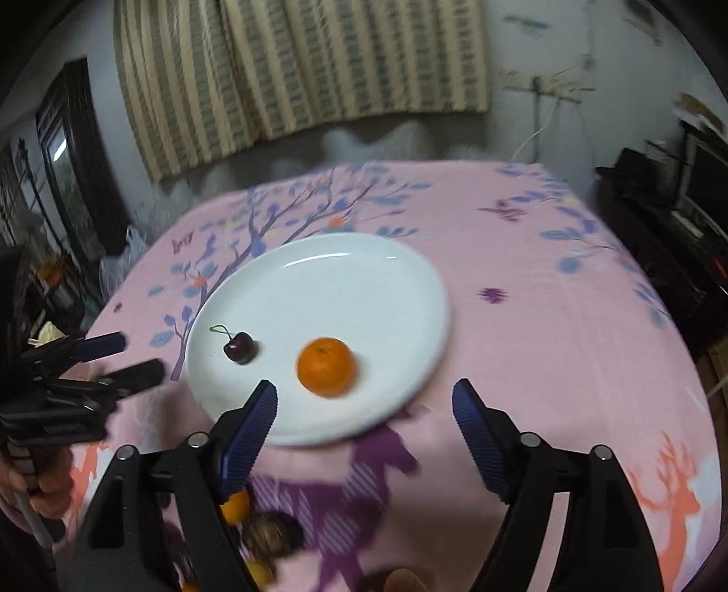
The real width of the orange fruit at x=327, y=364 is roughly 5 cm.
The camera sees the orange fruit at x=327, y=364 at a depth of 20 cm.
